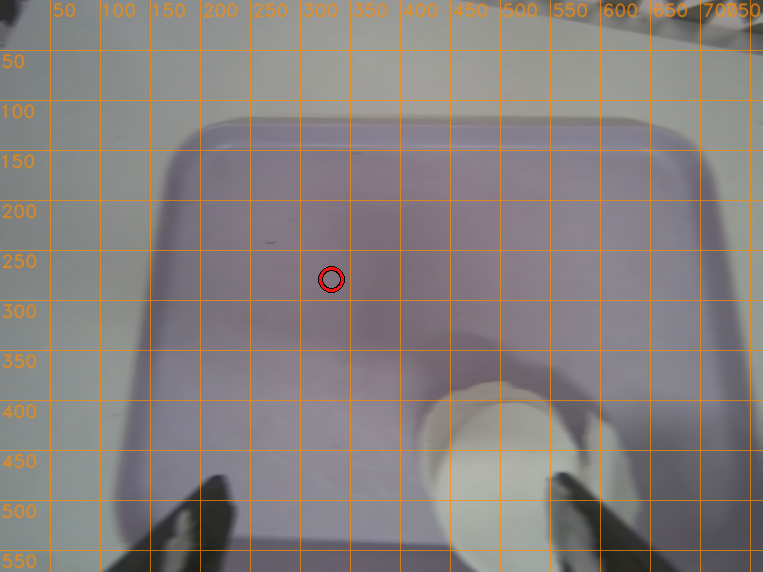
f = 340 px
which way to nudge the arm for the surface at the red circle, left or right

Easy: left.

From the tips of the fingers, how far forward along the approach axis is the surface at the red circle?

Approx. 12.0 centimeters.

